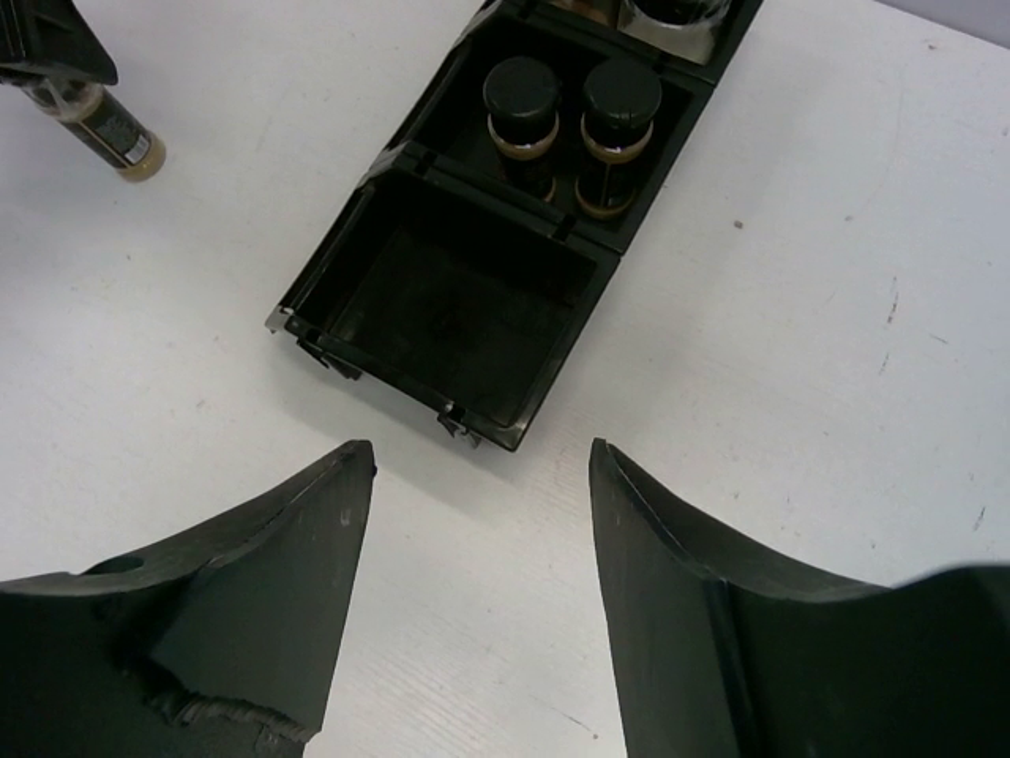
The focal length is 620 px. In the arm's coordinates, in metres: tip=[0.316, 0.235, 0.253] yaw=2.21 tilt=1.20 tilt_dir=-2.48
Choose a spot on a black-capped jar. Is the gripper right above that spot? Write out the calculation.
Black-capped jar: at (521, 86)
Going straight down, the gripper lands at: (519, 535)
Offset right in the image ~ 0.006 m
Offset up in the image ~ 0.221 m
Image right, in the arm's axes = (cos(yaw), sin(yaw)) = (cos(2.21), sin(2.21)) = (-0.597, 0.803)
Image up, in the arm's axes = (-sin(yaw), cos(yaw)) = (-0.803, -0.597)
Move = offset right * image right + offset up * image up = 0.006 * (-0.597, 0.803) + 0.221 * (-0.803, -0.597) = (-0.181, -0.127) m
Goal = tip + move = (0.316, 0.235) + (-0.181, -0.127) = (0.135, 0.108) m
Length of the move = sqrt((-0.181)**2 + (-0.127)**2) = 0.221 m
Lined up (within 0.02 m)? 0.221 >= 0.02, so no
